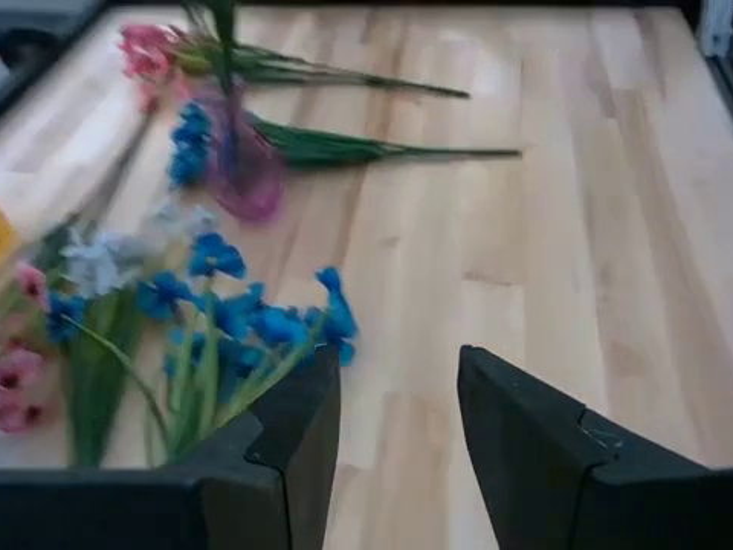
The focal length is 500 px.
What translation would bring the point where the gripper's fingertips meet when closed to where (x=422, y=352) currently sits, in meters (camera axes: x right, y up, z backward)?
(0.028, -0.030, -0.211)

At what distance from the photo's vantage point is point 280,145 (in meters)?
0.42

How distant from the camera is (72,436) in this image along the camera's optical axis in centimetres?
28.9

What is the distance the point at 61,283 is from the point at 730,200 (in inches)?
19.78

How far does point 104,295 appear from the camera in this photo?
0.33m

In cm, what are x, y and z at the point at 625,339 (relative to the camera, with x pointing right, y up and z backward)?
(16.5, -4.1, -31.8)

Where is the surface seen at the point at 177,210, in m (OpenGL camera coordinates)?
(-0.149, 0.051, -0.387)

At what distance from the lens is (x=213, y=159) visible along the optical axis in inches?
14.14

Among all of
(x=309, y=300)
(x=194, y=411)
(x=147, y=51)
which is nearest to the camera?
(x=194, y=411)

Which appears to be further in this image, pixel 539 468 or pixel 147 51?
pixel 147 51

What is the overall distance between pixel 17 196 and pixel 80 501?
0.51m

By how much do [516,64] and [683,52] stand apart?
0.17 meters

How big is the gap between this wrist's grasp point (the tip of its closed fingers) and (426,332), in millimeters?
223

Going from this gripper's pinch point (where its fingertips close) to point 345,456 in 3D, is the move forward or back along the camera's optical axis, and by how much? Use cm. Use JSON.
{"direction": "forward", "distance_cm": 17.2}

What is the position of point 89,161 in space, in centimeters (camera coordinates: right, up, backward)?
(-26.5, 10.9, -46.4)

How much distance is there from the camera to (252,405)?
0.246 feet

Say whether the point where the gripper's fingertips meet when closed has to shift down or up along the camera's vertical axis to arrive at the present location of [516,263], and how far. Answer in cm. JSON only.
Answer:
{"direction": "up", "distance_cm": 2.8}

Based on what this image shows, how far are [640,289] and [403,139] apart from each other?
234mm

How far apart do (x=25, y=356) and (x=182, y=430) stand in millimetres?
110

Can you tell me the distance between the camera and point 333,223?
1.298 ft

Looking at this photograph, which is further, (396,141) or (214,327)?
(396,141)

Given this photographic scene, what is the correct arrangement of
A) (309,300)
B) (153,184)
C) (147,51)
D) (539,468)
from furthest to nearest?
1. (147,51)
2. (153,184)
3. (309,300)
4. (539,468)

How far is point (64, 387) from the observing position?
1.020 ft

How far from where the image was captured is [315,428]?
0.240ft

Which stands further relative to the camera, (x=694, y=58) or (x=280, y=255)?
(x=694, y=58)

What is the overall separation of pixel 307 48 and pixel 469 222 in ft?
1.06

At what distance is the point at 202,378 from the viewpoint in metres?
0.28
